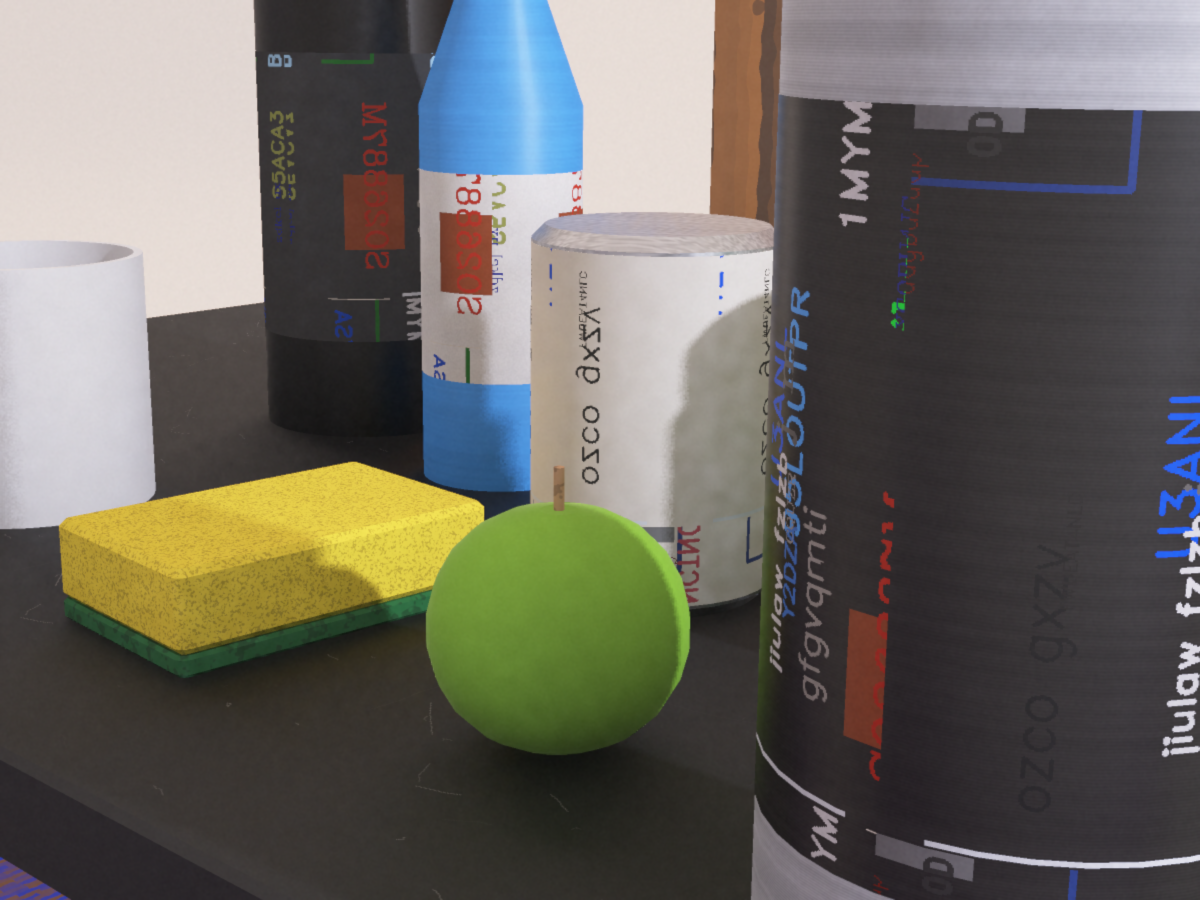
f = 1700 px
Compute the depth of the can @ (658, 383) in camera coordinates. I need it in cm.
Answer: 46.9 cm.
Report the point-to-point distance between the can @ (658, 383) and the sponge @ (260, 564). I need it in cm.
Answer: 11.8 cm.
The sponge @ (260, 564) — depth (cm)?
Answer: 45.0 cm.
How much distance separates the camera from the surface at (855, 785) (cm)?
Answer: 25.2 cm.
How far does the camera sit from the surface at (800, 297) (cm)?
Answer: 25.0 cm.
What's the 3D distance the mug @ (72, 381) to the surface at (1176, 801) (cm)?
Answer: 42.4 cm.
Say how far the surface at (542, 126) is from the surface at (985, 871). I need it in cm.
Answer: 40.2 cm.
